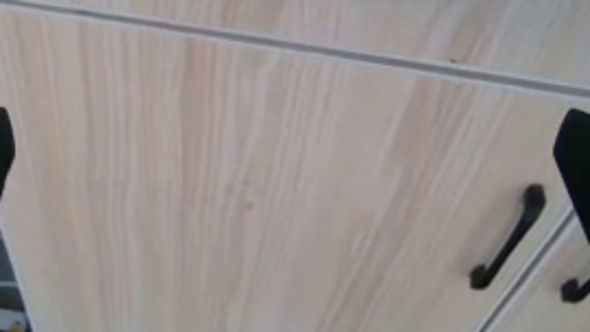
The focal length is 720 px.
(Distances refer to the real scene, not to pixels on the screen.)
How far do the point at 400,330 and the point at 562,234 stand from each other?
0.202 m

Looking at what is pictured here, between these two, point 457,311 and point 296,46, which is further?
point 457,311

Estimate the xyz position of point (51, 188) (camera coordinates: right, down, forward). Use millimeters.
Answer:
(-198, 18, 569)

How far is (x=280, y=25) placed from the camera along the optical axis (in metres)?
0.436

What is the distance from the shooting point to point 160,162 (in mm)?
535

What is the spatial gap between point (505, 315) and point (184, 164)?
33.8 cm

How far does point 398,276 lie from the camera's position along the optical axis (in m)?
0.635

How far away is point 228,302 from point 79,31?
0.339 metres

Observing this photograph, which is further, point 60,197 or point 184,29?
point 60,197

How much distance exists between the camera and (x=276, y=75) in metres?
0.466

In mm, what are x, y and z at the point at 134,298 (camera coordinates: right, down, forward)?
(-159, 130, 698)

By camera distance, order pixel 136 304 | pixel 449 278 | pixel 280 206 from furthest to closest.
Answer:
pixel 136 304, pixel 449 278, pixel 280 206

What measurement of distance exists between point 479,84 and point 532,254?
0.647ft

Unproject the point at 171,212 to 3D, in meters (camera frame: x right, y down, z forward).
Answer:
(-0.102, 0.038, 0.583)

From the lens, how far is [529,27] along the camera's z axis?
432 millimetres

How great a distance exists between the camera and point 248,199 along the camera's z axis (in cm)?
56.5

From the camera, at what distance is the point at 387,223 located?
1.897ft

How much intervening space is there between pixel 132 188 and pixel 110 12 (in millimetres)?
172

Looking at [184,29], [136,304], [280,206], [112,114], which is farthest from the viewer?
[136,304]

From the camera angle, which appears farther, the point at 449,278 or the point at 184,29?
the point at 449,278

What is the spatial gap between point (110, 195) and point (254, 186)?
119 millimetres

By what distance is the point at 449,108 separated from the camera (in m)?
0.483

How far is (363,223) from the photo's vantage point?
580 mm
